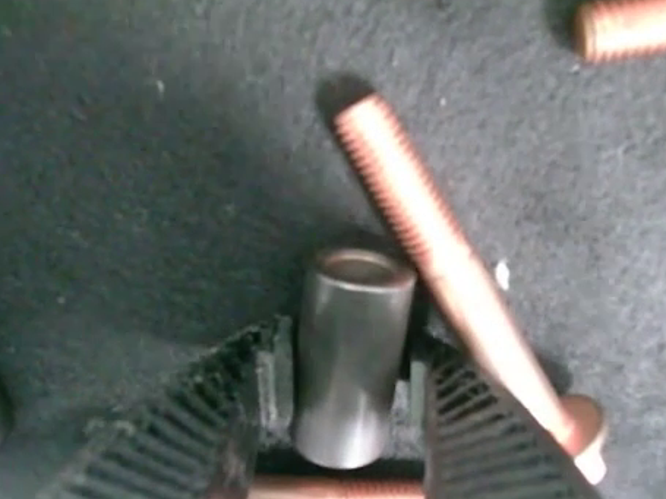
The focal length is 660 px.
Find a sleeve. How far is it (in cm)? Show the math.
Pixel: (353, 354)
Edge pixels: (329, 465), (366, 249)
Apparent size = sqrt((366 - 329)**2 + (465 - 249)**2) = 219 px
Actual size ~ 4.3 cm
Depth = focal length * actual size / apparent size = 660 * 4.3 / 219 = 13.0 cm
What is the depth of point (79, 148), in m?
0.14
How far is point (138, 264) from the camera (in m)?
0.14
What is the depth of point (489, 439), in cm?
9.6
